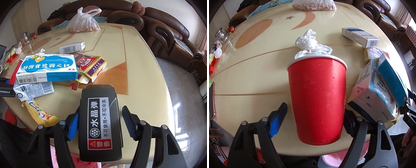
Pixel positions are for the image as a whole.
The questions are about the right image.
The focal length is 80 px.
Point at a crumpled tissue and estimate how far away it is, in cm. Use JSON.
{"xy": [311, 44], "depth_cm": 12.5}
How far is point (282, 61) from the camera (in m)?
0.15
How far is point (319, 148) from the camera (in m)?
0.10
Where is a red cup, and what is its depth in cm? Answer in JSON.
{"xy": [317, 98], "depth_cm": 6.9}
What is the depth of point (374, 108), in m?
0.07
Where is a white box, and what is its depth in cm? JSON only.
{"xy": [360, 37], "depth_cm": 12.4}
